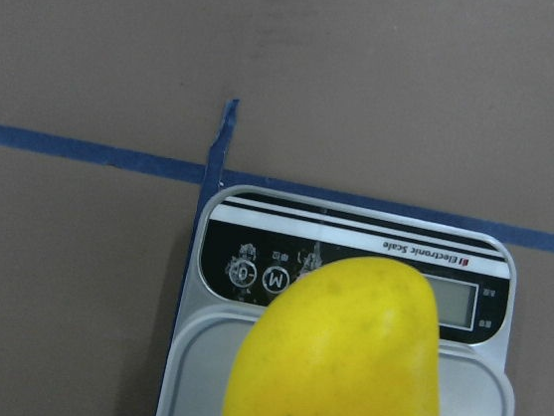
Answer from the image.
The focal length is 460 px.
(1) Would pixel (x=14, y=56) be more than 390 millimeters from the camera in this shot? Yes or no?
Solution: No
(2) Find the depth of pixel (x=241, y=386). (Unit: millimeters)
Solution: 141
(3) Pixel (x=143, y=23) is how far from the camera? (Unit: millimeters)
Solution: 233
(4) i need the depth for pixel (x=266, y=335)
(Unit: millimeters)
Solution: 144
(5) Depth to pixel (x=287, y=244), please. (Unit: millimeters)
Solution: 203
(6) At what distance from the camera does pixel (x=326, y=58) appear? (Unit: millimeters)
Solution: 238
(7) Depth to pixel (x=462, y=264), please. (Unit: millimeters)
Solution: 209
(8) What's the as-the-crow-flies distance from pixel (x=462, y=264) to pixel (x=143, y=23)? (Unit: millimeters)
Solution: 193
